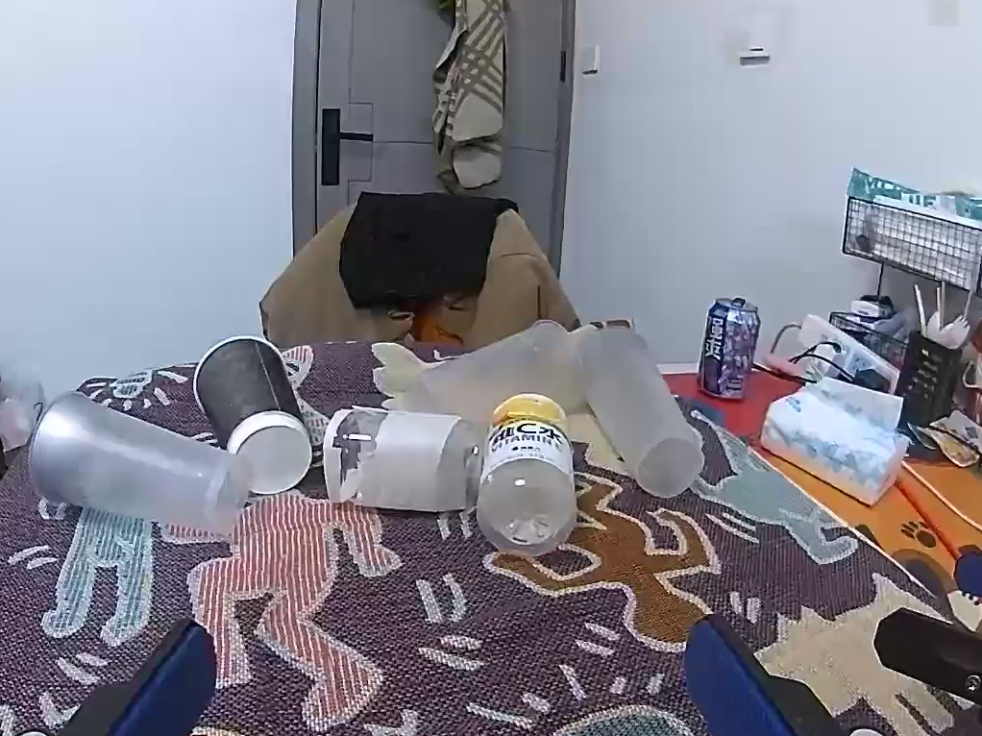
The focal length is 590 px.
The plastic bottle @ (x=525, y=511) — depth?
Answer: 355 mm
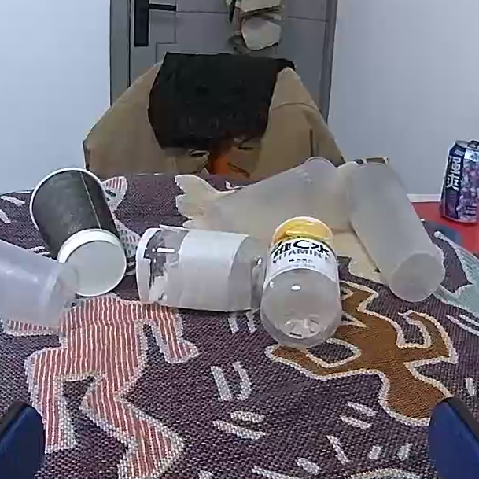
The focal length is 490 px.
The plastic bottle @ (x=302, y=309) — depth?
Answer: 359 mm
